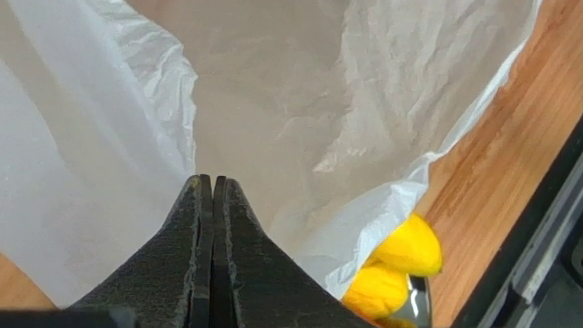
* **camera-to-spot at (x=242, y=246) distance (m):** 0.106
* **the spot at (x=449, y=259) vs the spot at (x=219, y=321) nearer:** spot at (x=219, y=321)
* **closer: the spot at (x=4, y=296) or the spot at (x=520, y=114):** spot at (x=4, y=296)
